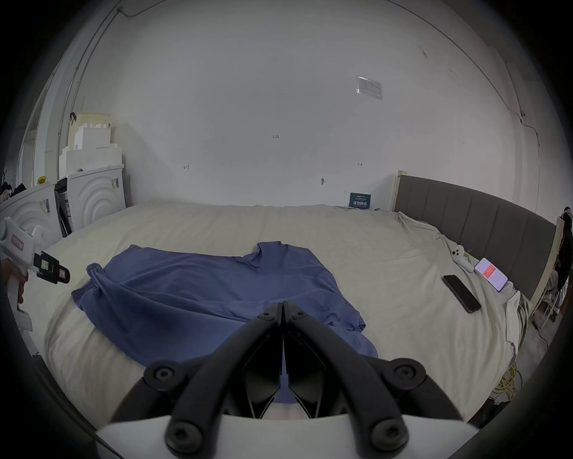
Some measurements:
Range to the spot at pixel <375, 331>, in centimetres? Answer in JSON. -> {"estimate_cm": 24.7}
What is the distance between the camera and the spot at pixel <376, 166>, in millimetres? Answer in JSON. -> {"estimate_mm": 1101}
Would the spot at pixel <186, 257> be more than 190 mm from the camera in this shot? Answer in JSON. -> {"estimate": true}
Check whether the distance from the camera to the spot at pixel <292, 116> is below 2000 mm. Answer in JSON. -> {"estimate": true}
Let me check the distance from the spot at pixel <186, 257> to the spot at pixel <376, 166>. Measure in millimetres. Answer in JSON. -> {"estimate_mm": 1292}
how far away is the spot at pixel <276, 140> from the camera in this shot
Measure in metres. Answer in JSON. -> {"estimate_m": 1.019}
